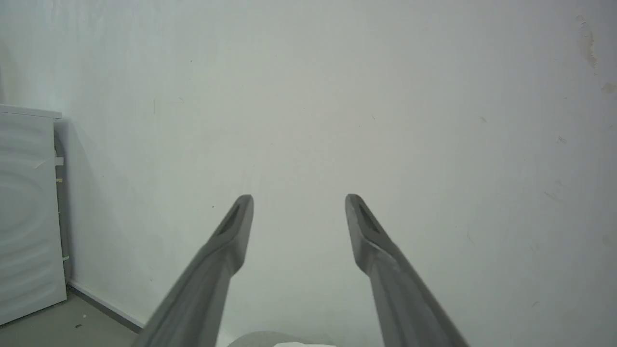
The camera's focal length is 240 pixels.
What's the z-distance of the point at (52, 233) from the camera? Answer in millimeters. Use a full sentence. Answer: The point at (52, 233) lies at roughly 1067mm from the camera.
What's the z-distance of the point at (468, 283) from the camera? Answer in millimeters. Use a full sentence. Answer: The point at (468, 283) lies at roughly 429mm from the camera.
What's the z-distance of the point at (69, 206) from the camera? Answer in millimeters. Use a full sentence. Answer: The point at (69, 206) lies at roughly 1131mm from the camera.
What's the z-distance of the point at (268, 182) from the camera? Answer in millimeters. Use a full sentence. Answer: The point at (268, 182) lies at roughly 611mm from the camera.
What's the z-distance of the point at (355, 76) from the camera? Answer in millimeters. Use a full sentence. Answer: The point at (355, 76) lies at roughly 499mm from the camera.
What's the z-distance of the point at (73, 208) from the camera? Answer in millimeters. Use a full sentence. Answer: The point at (73, 208) lies at roughly 1109mm from the camera.
